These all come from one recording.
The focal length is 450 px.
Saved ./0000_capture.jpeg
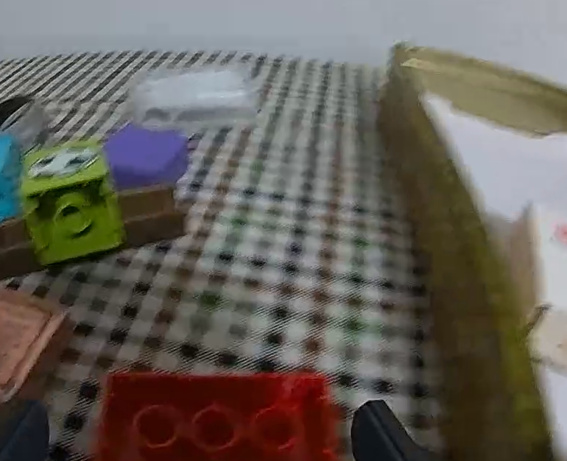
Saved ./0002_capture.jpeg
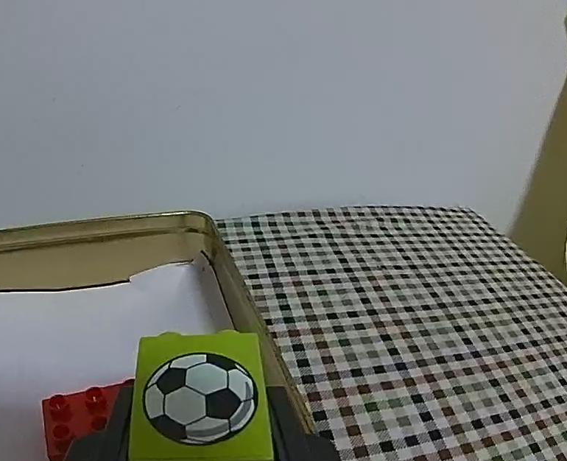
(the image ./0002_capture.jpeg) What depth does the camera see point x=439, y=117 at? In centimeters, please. 38.4 cm.
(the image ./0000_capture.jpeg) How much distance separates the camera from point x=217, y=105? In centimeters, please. 25.8 cm.
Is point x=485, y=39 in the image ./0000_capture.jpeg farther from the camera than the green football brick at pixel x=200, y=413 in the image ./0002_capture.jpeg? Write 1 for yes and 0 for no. 1
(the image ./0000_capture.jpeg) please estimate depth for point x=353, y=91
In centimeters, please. 32.9 cm.
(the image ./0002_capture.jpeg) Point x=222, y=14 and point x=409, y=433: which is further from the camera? Point x=222, y=14.
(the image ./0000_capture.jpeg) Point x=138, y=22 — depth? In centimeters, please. 34.8 cm.
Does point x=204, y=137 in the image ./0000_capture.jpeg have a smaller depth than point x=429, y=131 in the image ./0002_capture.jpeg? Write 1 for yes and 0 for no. 1
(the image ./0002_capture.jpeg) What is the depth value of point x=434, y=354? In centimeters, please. 24.1 cm.
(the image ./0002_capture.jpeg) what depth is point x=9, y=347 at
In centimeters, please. 19.1 cm.
